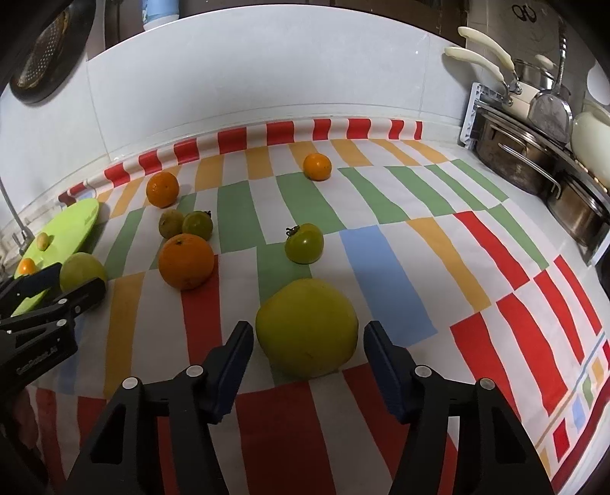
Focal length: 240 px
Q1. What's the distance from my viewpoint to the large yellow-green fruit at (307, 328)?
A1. roughly 0.096 m

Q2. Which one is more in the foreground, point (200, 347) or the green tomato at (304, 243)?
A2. point (200, 347)

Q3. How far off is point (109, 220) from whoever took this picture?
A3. roughly 0.225 m

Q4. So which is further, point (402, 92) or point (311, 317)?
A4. point (402, 92)

